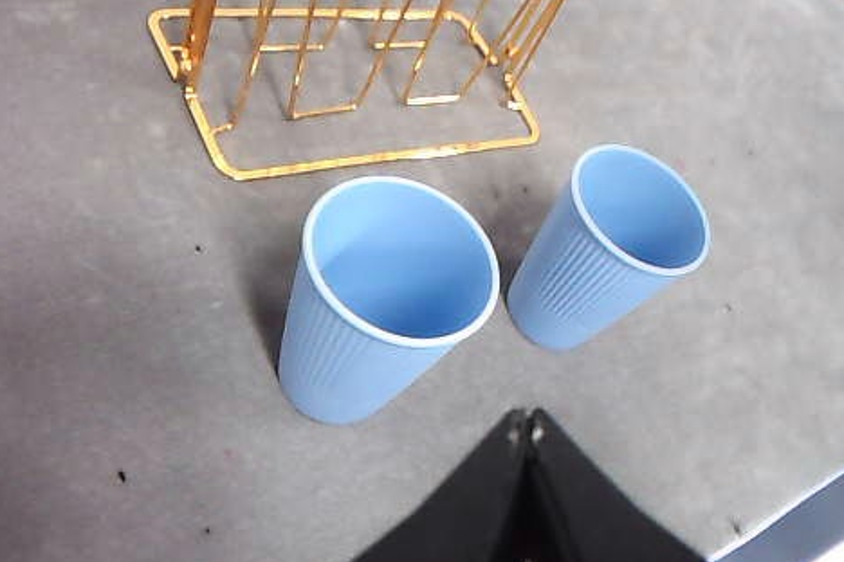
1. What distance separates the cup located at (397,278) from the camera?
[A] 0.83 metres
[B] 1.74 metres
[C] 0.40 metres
C
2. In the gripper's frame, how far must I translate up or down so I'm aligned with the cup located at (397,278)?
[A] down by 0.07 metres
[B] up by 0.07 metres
A
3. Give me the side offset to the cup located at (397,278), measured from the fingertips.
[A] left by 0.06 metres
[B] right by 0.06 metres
A
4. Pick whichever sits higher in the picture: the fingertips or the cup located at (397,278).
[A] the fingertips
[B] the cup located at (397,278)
B
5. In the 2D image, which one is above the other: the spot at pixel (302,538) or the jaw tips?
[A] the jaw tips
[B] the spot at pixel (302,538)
A
